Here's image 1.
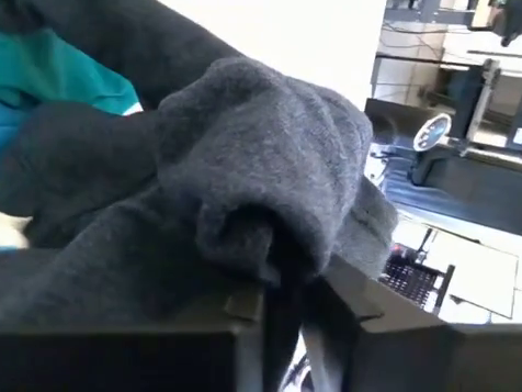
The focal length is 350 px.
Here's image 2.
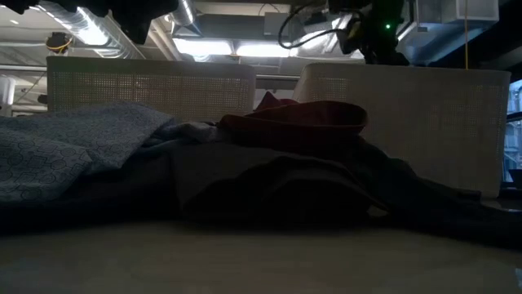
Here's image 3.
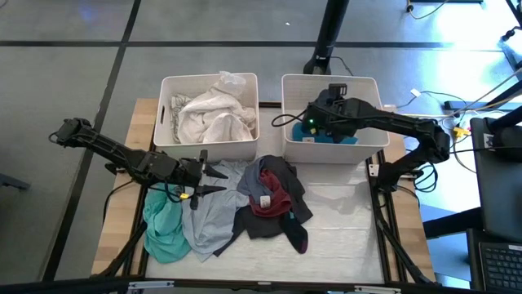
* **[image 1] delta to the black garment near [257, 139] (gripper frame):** 0.7 centimetres to the left / 3.8 centimetres up / 1.2 centimetres back
